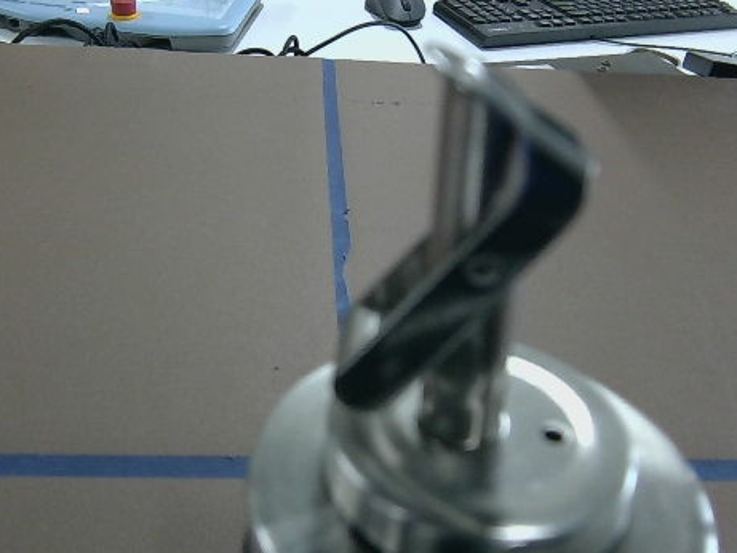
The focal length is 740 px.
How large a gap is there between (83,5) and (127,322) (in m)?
0.637

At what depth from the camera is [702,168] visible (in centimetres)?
51.2

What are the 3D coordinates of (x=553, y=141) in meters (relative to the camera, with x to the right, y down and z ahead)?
(0.033, -0.024, 0.134)

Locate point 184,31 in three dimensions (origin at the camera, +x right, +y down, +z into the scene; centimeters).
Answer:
(-20.2, -27.1, 79.9)

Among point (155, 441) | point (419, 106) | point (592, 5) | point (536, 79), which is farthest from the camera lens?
point (592, 5)

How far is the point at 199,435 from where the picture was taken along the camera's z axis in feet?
0.955

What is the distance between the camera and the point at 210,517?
264mm

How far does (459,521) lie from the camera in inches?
6.14

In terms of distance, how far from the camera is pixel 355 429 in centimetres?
17.3

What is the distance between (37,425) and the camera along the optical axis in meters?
0.285

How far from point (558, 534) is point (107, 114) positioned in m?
0.428

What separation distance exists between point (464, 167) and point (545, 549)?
80 mm

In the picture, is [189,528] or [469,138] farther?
[189,528]

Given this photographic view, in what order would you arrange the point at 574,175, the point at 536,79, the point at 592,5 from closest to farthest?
the point at 574,175 → the point at 536,79 → the point at 592,5

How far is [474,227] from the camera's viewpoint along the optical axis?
14.4 centimetres

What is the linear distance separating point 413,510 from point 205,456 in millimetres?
147

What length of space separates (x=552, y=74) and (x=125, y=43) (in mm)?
468

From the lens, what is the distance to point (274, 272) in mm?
377

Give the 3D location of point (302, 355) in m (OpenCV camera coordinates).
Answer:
(-0.030, 0.036, 0.332)

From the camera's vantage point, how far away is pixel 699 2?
1091 millimetres

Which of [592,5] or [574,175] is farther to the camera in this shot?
[592,5]

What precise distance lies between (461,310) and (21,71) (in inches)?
19.26

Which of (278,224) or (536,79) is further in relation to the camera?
(536,79)
